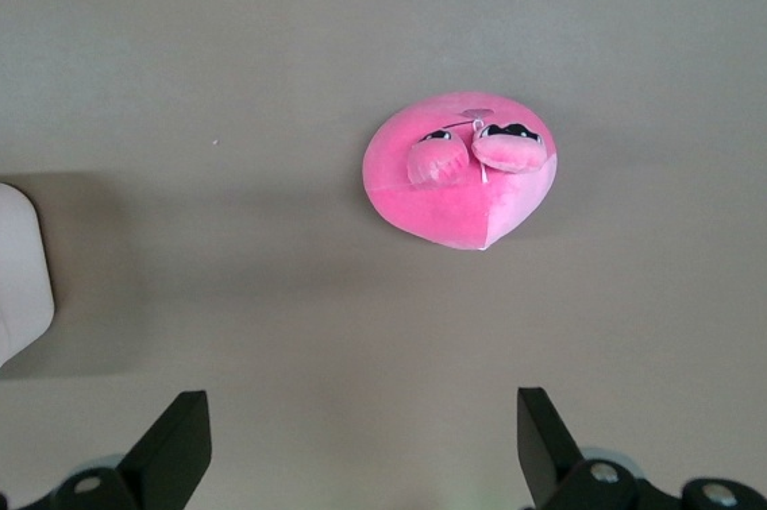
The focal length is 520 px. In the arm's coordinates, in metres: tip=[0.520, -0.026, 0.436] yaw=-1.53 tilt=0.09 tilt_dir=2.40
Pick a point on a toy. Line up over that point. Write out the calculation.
Toy: pixel (459, 165)
Where the gripper would land: (405, 210)
Offset right in the image ≈ 0.044 m
Offset up in the image ≈ 0.048 m
Image right, in the arm's axes = (cos(yaw), sin(yaw)) = (cos(-1.53), sin(-1.53)) = (0.041, -0.999)
Image up, in the arm's axes = (-sin(yaw), cos(yaw)) = (0.999, 0.041)
Move = offset right × image right + offset up × image up = 0.044 × (0.041, -0.999) + 0.048 × (0.999, 0.041) = (0.050, -0.042) m
Target = tip + move = (0.520, -0.026) + (0.050, -0.042) = (0.570, -0.068) m
Distance to move = √(0.050² + (-0.042)²) = 0.065 m
Lined up to begin with (within 0.02 m)? 0.065 ≥ 0.02, so no
